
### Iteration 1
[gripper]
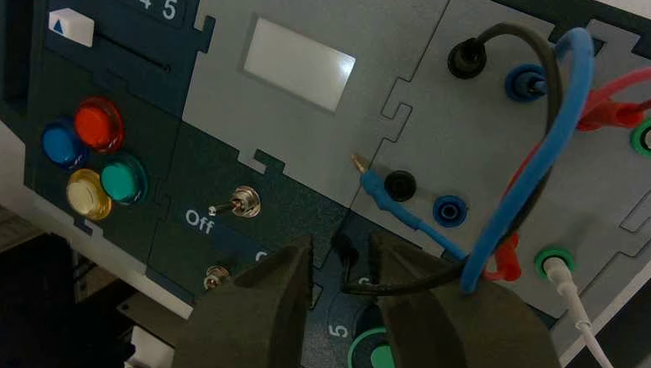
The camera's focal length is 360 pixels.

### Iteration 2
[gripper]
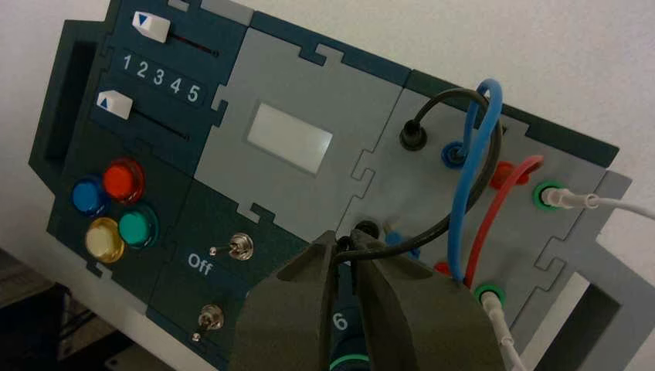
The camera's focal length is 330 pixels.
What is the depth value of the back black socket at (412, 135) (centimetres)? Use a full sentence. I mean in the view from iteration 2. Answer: The camera sees the back black socket at (412, 135) at a depth of 16.9 centimetres.
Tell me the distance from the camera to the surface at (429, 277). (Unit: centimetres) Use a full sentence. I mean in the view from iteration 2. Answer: Measured from the camera, the surface at (429, 277) is 8.9 centimetres away.
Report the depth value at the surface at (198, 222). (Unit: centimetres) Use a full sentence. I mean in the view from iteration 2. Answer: The distance between the lens and the surface at (198, 222) is 21.6 centimetres.
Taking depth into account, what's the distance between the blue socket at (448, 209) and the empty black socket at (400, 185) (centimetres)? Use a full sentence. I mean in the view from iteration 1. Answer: Between the blue socket at (448, 209) and the empty black socket at (400, 185), the distance is 2.3 centimetres.
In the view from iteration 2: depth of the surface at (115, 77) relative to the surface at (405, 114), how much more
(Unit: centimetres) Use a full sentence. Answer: Along the depth axis, the surface at (115, 77) lies beyond the surface at (405, 114) by 5.6 centimetres.
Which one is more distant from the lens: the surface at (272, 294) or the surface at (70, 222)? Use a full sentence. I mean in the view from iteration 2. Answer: Of the surface at (272, 294) and the surface at (70, 222), the camera is farther from the surface at (70, 222).
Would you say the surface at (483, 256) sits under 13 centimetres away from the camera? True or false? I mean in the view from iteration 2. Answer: False
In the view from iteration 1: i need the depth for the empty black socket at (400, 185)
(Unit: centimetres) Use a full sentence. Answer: The estimated depth of the empty black socket at (400, 185) from the camera is 15.8 centimetres.
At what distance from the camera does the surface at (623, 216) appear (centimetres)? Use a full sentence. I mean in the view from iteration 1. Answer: The photo places the surface at (623, 216) at a depth of 13.6 centimetres.
